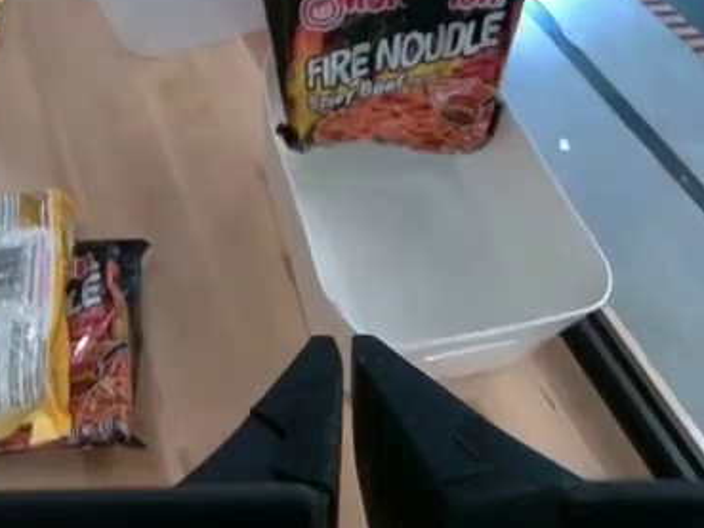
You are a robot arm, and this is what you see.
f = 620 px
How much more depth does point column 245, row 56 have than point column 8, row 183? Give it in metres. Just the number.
0.10
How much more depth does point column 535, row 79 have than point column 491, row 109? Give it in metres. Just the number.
1.58
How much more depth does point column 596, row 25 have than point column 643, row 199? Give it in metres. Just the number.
0.41
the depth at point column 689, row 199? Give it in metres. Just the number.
1.77
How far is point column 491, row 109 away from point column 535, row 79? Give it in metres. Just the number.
1.72
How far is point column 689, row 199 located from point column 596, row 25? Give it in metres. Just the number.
0.74
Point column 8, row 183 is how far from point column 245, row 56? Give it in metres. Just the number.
0.20
